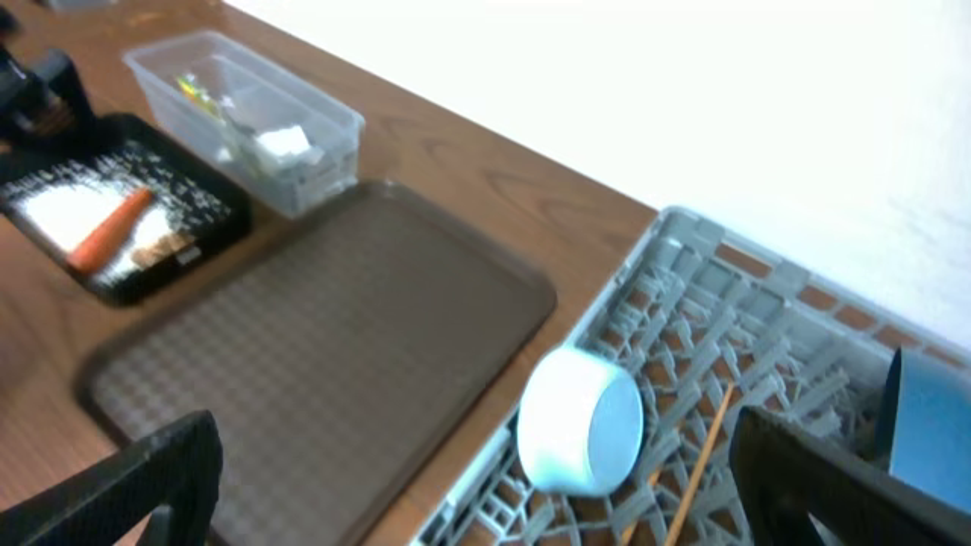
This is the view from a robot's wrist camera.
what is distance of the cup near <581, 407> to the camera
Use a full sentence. The range from the camera to the cup near <581, 407> is 34.8 centimeters.
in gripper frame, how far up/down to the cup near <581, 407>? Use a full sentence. The TCP, moving up or down in the gripper's own frame to center on the cup near <581, 407>, needs to go 16.2 centimeters down.
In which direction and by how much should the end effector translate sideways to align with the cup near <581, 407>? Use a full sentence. The left/right displacement of the cup near <581, 407> relative to the tool tip is 7.0 centimeters right.
